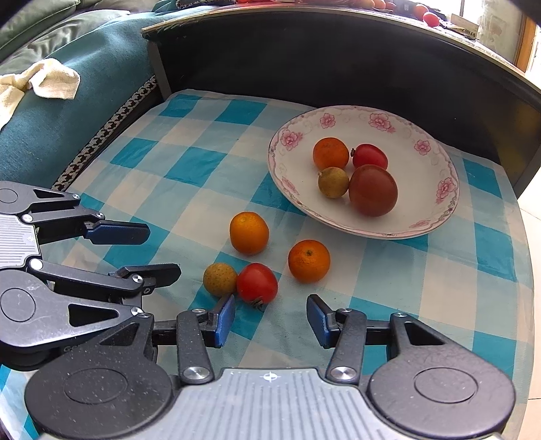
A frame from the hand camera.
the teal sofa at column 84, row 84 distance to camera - 22.8 cm
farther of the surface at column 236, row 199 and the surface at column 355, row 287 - The surface at column 236, row 199
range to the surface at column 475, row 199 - 20.5 cm
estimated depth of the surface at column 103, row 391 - 4.1 cm
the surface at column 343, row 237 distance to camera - 20.0 cm
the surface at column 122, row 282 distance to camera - 11.8 cm
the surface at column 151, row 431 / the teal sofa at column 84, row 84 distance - 39.9 cm
